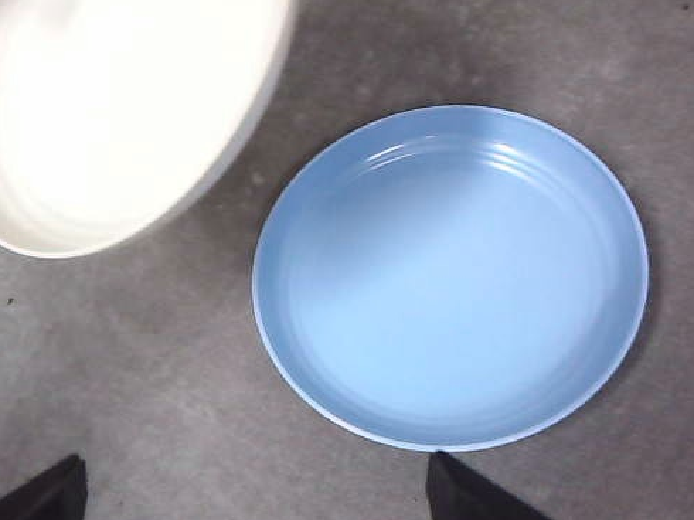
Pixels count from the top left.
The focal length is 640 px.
To push the white plate @ column 111, row 102 off the nearer of the photo's left and right edges, which side of it do I poke, left or right?
Right

Would a small pan to the right move the white plate @ column 111, row 102 closer to the edge of the picture?
Yes

